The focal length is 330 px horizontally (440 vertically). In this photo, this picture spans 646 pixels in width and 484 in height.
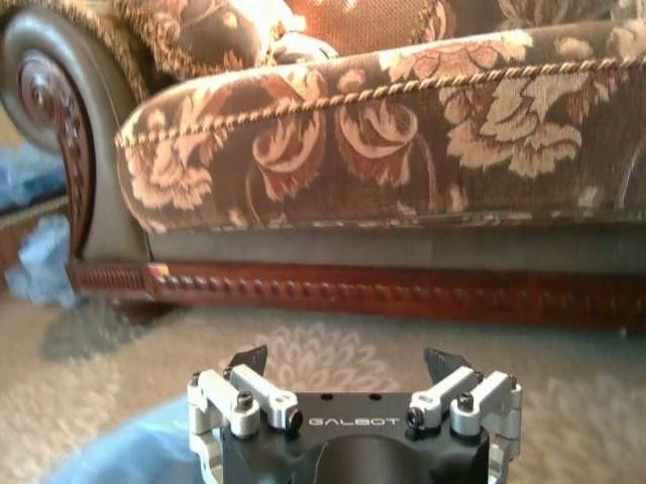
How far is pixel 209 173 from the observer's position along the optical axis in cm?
61.4

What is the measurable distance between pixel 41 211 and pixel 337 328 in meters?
1.162

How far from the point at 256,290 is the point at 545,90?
2.008 ft

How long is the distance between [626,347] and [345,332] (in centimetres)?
58.4

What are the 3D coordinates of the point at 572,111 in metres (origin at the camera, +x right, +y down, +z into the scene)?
(0.354, -0.148, 0.469)

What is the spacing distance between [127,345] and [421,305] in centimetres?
75.2

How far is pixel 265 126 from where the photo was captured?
57.5cm

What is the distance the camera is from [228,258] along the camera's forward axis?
773mm

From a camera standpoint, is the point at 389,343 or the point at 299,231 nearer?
the point at 299,231

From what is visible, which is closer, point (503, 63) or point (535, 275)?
point (503, 63)

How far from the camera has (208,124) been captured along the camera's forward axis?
60.2 centimetres

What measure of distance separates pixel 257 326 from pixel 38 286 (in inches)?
27.97

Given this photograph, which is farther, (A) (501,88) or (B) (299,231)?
(B) (299,231)

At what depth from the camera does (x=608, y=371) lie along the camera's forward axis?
0.634 m

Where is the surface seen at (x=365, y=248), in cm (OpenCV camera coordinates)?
(8.2, 0.0, 68.3)

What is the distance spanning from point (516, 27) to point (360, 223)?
73.5cm

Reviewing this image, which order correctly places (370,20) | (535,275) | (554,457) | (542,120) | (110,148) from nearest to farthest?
(542,120)
(554,457)
(535,275)
(110,148)
(370,20)

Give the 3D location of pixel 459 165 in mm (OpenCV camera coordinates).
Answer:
(208, -97, 512)

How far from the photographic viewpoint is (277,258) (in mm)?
743

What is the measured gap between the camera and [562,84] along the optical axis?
0.469m

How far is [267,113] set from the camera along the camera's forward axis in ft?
1.879

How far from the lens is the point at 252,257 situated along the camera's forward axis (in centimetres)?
75.6

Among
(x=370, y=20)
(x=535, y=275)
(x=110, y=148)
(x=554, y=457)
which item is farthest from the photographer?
(x=370, y=20)
